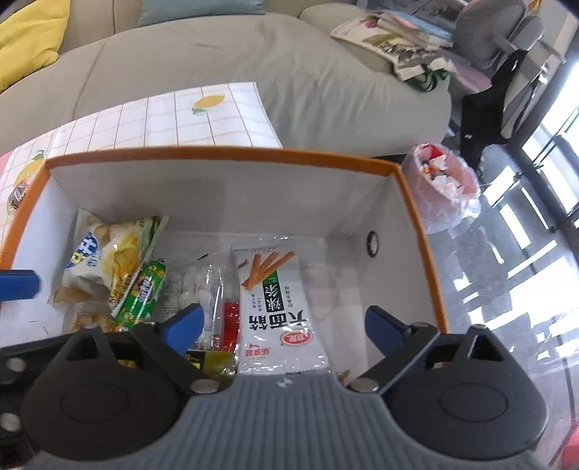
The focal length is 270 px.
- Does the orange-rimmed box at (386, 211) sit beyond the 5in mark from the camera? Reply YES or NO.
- YES
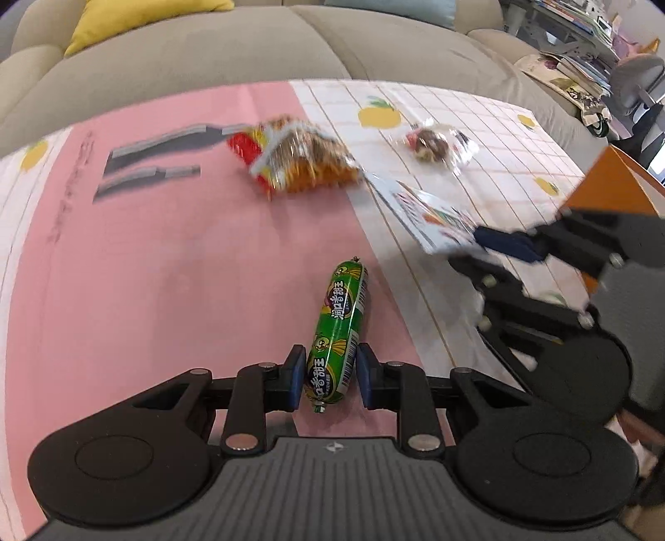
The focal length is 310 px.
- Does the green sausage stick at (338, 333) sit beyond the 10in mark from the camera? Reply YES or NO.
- NO
